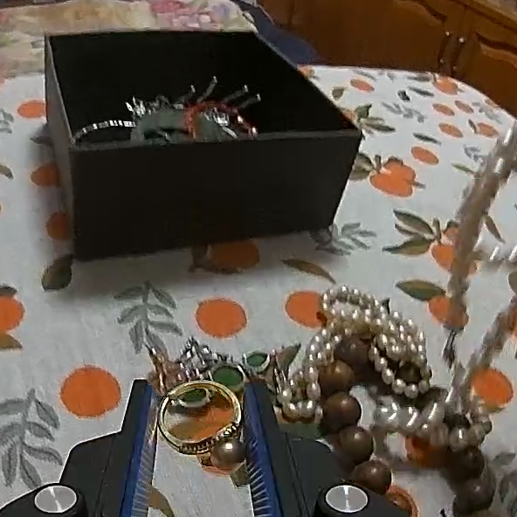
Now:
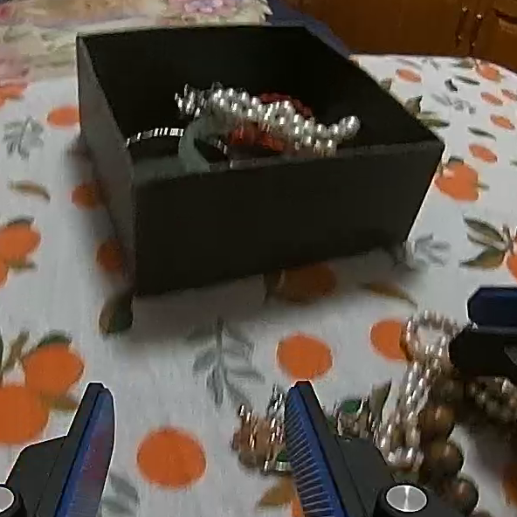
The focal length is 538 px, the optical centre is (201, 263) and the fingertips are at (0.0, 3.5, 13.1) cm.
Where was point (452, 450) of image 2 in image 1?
[350, 402]
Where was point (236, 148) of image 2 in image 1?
[177, 137]
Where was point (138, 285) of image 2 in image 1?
[78, 249]
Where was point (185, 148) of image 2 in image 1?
[135, 138]
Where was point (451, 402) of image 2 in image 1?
[352, 361]
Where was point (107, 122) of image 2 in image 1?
[59, 107]
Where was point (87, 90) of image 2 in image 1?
[49, 82]
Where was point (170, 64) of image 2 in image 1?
[123, 61]
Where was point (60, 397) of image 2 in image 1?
[0, 337]
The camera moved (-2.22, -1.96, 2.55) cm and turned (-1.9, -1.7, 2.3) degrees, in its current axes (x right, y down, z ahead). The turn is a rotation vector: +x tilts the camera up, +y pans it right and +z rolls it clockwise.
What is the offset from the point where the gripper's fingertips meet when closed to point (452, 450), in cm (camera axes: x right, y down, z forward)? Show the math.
In image 1: (350, 402)
Lens distortion: too large to triangulate
Depth by eye ≈ 15.3 cm
Right of the camera ≈ 8.1 cm
Down from the camera ≈ 6.0 cm
Offset = (right, down, depth) - fingertips = (8.1, 6.0, 15.3) - (0.0, 3.5, 13.1) = (8.1, 2.5, 2.2) cm
Would closing now pinch that exact spot? no
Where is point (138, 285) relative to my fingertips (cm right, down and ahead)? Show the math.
In image 1: (78, 249)
Lens distortion: small
Without the rotation = (78, 249) rotated by (1.9, 1.7, -2.3) degrees = (94, 236)
Shift in y = 236 - 285 = -49 px
Pixels from centre = 236 - 263 = -27 px
Depth = (focal length × move down - pixels from centre × move ahead) / shift = (538 × (-1.96) - (-27) × 2.55) / (-49) = (-1054.48 - (-68.85)) / (-49) = -985.63 / (-49) = 20.1 cm
Right of the camera = (x - centre x) × depth / focal length = (138 - 201) × 20.1 / 538 = -2.4 cm
Down from the camera = (y - centre y) × depth / focal length = (285 - 263) × 20.1 / 538 = 0.8 cm
Offset = (right, down, depth) - fingertips = (-2.4, 0.8, 20.1) - (0.0, 3.5, 13.1) = (-2.4, -2.7, 7.0) cm
Would closing now pinch that exact spot? no
